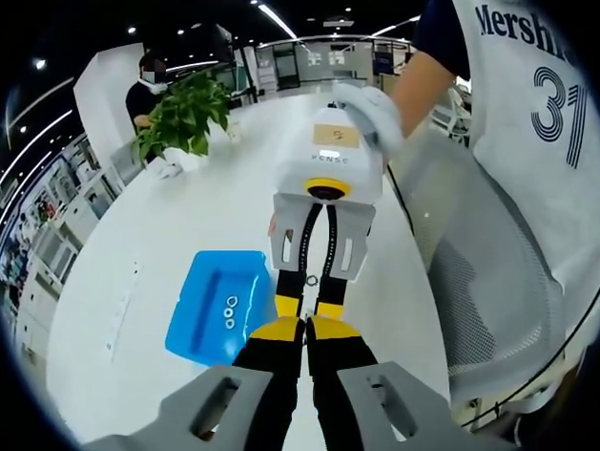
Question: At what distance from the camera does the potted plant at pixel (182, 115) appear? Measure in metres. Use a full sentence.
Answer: The depth of the potted plant at pixel (182, 115) is 0.452 m.

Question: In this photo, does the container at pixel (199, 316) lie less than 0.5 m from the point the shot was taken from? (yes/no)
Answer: Yes

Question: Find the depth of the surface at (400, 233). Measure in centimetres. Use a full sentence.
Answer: The surface at (400, 233) sits 32.4 cm from the camera.

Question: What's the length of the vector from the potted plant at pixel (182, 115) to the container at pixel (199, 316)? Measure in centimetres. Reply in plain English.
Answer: Straight-line distance, the potted plant at pixel (182, 115) to the container at pixel (199, 316): 53.6 cm.

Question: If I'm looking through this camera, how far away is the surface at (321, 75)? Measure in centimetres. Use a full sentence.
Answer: The z-distance from the camera to the surface at (321, 75) is 476.5 cm.

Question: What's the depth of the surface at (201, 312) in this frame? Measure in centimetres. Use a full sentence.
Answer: From the viewpoint of this photo, the surface at (201, 312) is 26.7 cm away.

